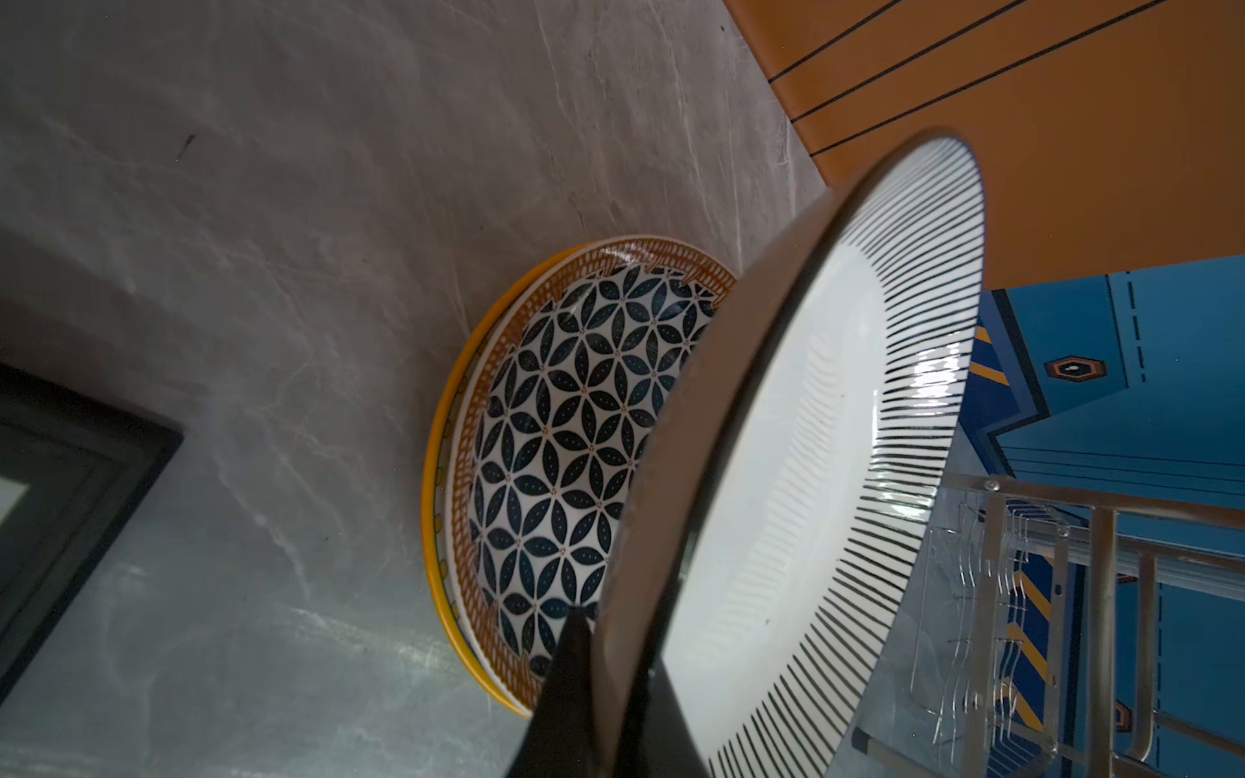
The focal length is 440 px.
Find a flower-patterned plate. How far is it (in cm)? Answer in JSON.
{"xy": [581, 358], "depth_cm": 20.6}
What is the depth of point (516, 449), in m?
0.18
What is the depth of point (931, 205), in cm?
12.8
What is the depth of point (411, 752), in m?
0.18
